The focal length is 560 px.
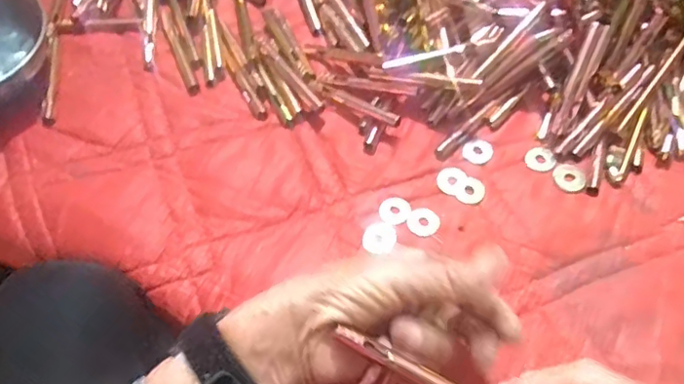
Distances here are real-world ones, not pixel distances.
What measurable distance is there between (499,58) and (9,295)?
0.376 meters

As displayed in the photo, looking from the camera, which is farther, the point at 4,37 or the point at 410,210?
the point at 4,37

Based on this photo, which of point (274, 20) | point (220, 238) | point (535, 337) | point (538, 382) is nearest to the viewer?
point (538, 382)

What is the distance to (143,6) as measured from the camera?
19.97 inches

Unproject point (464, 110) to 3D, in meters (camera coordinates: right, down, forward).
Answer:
(0.096, -0.064, 0.445)

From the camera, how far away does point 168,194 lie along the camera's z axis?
0.425 meters

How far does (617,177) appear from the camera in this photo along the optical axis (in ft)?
1.372

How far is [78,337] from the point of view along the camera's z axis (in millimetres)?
355

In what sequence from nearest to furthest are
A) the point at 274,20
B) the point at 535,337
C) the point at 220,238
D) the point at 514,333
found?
the point at 514,333
the point at 535,337
the point at 220,238
the point at 274,20

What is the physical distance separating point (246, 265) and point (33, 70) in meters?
0.239

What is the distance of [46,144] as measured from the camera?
44.5 cm

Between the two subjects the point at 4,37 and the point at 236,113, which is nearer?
the point at 236,113

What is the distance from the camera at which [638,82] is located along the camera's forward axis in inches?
17.01

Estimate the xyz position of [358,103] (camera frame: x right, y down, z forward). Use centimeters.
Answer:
(1.3, -7.1, 45.6)

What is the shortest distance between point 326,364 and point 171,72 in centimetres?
30.0

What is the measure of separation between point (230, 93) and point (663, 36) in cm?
34.1

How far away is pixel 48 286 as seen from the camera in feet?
1.136

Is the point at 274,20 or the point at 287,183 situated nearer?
the point at 287,183

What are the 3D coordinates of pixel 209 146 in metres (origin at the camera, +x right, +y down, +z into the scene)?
(-0.105, -0.036, 0.446)

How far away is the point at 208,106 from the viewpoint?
18.24 inches

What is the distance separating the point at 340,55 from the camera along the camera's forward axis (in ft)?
1.590

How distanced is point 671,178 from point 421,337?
0.263 m

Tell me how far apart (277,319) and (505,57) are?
0.280 m
